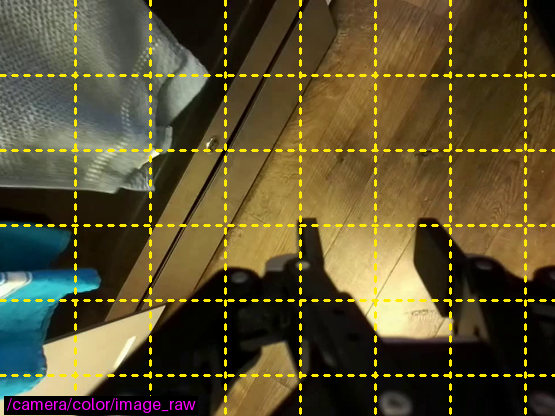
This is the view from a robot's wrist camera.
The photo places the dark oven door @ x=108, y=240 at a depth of 648 millimeters.
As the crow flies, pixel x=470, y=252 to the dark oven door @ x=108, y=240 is 719 millimeters.
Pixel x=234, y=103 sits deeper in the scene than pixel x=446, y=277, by 596 millimeters.
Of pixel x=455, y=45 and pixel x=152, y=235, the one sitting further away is pixel x=455, y=45.
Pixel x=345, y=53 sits 986 millimeters from the camera.
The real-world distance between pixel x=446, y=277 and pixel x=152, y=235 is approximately 658 millimeters.
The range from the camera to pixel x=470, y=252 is 903 millimeters.
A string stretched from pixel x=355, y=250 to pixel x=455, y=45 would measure 504 millimeters.
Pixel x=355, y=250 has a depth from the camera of 969 millimeters.
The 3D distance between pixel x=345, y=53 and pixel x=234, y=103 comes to 392 millimeters.
